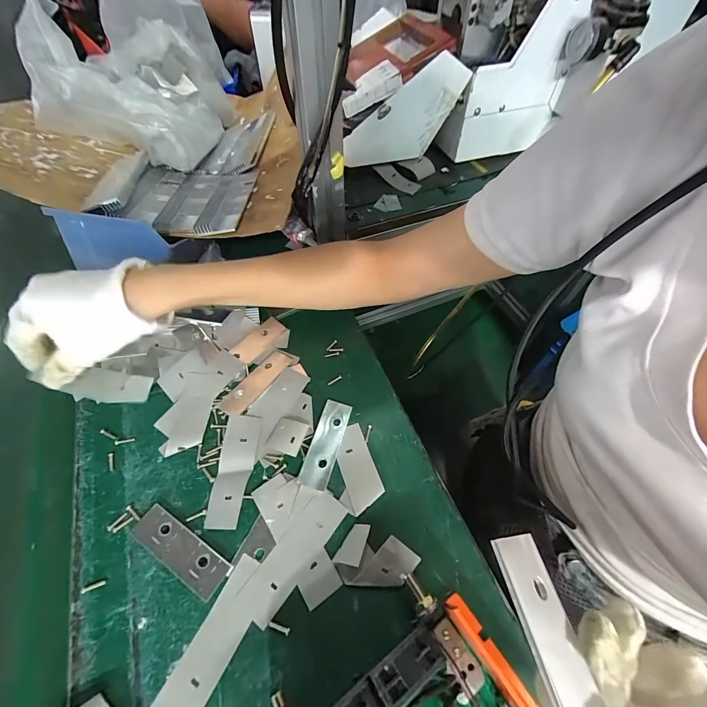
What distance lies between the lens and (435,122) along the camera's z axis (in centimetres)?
45.6

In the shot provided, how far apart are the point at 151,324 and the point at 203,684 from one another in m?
0.24

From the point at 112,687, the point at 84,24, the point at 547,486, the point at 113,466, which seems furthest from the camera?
the point at 84,24

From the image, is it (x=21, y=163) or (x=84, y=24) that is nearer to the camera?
(x=21, y=163)

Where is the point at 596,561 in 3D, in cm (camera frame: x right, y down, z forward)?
(21.8, 18.8, 30.2)

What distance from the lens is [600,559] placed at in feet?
0.97

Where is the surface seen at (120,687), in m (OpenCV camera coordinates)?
(-0.148, 0.213, 0.214)

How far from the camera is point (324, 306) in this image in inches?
13.65

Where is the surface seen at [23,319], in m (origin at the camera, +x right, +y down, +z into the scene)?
(-0.240, -0.025, 0.245)

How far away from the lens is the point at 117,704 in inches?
8.23

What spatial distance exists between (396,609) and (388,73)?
59.7 centimetres

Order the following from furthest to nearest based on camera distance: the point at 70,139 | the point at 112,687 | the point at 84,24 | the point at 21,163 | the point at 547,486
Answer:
the point at 84,24 > the point at 70,139 > the point at 21,163 > the point at 547,486 > the point at 112,687

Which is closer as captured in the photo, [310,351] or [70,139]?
[310,351]

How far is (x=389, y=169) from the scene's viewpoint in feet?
1.62

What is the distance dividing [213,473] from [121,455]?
8.5cm

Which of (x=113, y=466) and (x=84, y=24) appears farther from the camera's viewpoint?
(x=84, y=24)

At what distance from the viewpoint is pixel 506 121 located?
0.48 meters

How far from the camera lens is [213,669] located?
21.9cm

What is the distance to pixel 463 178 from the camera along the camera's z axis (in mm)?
512

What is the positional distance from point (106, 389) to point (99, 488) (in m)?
0.08

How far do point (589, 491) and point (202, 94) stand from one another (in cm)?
70.4

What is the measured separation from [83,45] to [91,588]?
1.01 m

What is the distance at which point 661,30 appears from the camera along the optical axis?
451 mm
